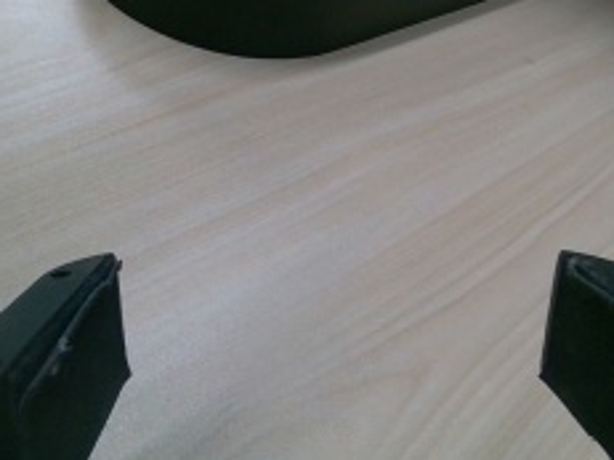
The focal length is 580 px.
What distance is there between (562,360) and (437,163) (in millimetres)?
140

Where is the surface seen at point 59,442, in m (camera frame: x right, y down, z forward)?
(-0.032, 0.028, 0.072)

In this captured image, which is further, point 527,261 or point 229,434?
point 527,261

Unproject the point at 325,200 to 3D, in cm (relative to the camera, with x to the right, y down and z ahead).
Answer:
(0.6, -1.0, 20.1)

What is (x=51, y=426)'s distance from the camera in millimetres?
70

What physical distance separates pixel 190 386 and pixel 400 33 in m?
0.191

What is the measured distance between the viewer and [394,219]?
0.673ft

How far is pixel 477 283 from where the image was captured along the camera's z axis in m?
0.199

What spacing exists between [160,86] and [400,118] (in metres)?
0.095

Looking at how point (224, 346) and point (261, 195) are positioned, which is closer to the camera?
point (224, 346)

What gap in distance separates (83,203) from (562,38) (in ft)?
0.839

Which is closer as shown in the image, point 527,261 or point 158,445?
point 158,445

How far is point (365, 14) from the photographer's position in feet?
0.793

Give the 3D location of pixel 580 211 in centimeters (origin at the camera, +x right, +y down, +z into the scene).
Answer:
(10.8, -0.7, 23.4)

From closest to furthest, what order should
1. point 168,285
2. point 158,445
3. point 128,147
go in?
point 158,445, point 168,285, point 128,147

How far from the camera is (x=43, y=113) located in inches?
7.44

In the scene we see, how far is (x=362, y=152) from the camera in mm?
220

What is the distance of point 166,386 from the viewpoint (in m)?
0.150

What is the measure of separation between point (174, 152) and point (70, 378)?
0.420ft

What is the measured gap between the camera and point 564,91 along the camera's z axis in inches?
10.98

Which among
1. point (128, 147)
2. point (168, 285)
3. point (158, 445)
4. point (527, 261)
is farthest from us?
point (527, 261)

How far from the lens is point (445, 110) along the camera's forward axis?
0.247 metres

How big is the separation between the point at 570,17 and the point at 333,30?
0.160m
